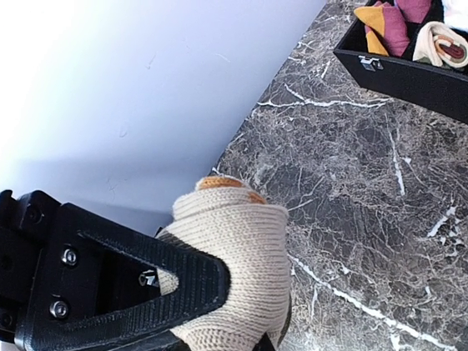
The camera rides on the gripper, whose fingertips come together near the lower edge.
the black box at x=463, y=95 from gripper fingertips (cm) ... 27.9
